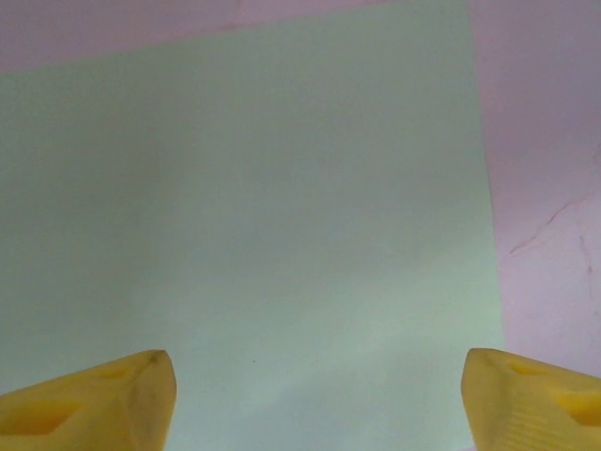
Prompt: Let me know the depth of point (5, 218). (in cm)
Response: I'd say 14.0 centimeters.

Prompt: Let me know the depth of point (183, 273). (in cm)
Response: I'd say 15.5 centimeters.

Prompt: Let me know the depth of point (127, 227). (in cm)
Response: I'd say 14.8 centimeters.

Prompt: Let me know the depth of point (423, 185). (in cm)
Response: I'd say 16.4 centimeters.

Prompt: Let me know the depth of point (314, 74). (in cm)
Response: I'd say 14.7 centimeters.

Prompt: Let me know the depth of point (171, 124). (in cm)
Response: I'd say 14.3 centimeters.

